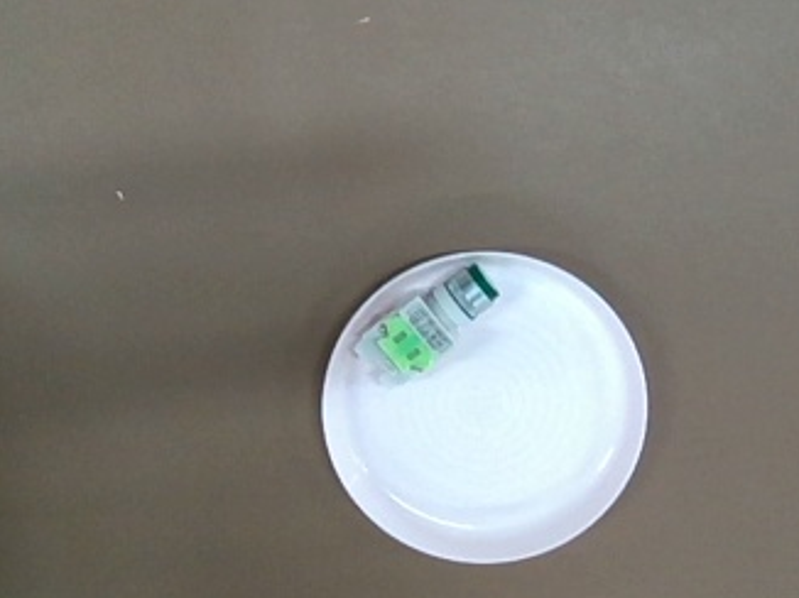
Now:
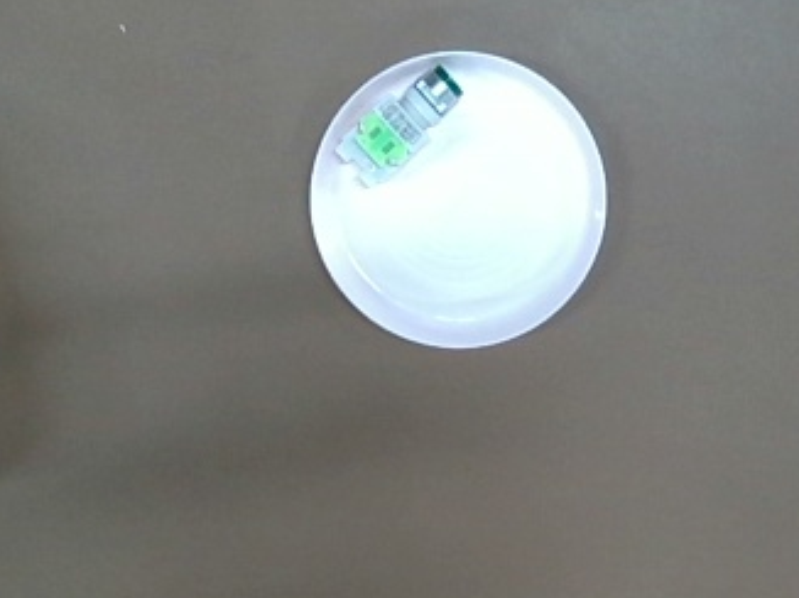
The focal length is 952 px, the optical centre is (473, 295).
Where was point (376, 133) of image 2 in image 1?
[401, 338]
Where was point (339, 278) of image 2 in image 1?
[349, 482]
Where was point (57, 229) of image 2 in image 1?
[35, 407]
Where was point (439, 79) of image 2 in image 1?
[474, 282]
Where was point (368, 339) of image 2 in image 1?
[380, 549]
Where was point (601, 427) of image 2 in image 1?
out of view
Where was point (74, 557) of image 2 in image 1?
out of view
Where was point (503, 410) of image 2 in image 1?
out of view
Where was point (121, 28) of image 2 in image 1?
[118, 194]
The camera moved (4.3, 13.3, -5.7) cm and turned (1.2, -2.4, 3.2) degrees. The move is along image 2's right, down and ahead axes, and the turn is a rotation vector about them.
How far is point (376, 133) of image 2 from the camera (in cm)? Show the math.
In image 1: (401, 338)
Lens distortion: small
Corrected for the turn = (401, 338) rotated by (-1.2, 2.4, -3.2) degrees = (444, 361)
Parallax in y = 361 − 133 = 228 px
Pixels from centre = 361 − 295 = 66 px
Depth = (focal length × move down − pixels from centre × move ahead) / parallax = (952 × 13.3 − 66 × (-5.7)) / 228 = (12661.6 − (-376.2)) / 228 = 13037.8 / 228 = 57.2 cm
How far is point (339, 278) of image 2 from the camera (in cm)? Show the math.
In image 1: (349, 482)
Lens distortion: small
Corrected for the turn = (349, 482) rotated by (-1.2, 2.4, -3.2) degrees = (400, 507)
Parallax in y = 507 − 278 = 229 px
Pixels from centre = 507 − 295 = 212 px
Depth = (focal length × move down − pixels from centre × move ahead) / parallax = (952 × 13.3 − 212 × (-5.7)) / 229 = (12661.6 − (-1208.4)) / 229 = 13870 / 229 = 60.6 cm
